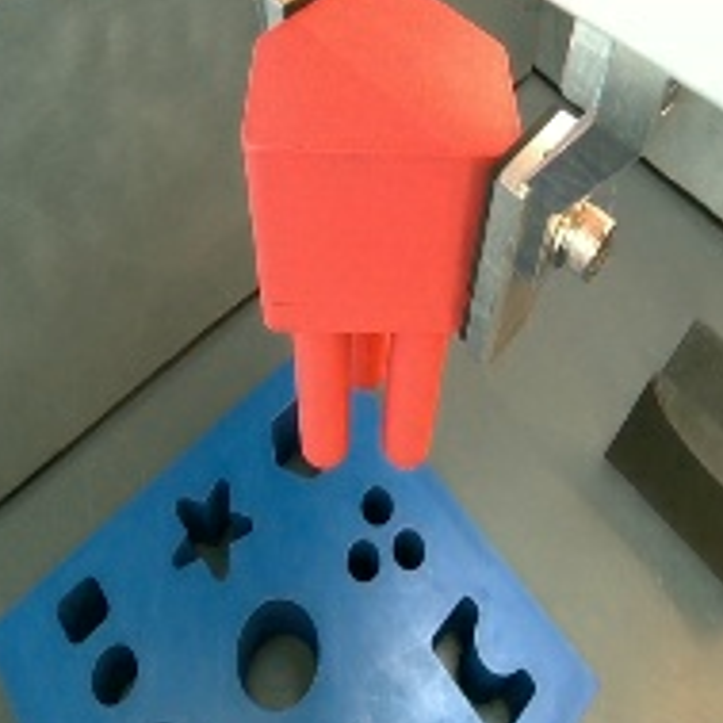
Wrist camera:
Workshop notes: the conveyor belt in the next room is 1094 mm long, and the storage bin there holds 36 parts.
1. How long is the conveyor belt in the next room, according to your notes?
The conveyor belt is 1094 mm long.
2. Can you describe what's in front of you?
A red block with round pegs on its underside is held above a blue board with holes of various shapes, including a star and a group of three small circles. A metal bracket with a bolt is beside the red block, and a dark block sits on the grey surface to the right.
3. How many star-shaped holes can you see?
One
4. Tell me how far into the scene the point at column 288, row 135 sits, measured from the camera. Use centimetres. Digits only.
11.5
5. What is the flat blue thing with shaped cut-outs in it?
A shape-sorting board
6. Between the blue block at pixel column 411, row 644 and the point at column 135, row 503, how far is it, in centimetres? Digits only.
16.5
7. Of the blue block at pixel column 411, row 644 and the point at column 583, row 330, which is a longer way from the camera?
point at column 583, row 330
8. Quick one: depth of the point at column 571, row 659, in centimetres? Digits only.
31.6
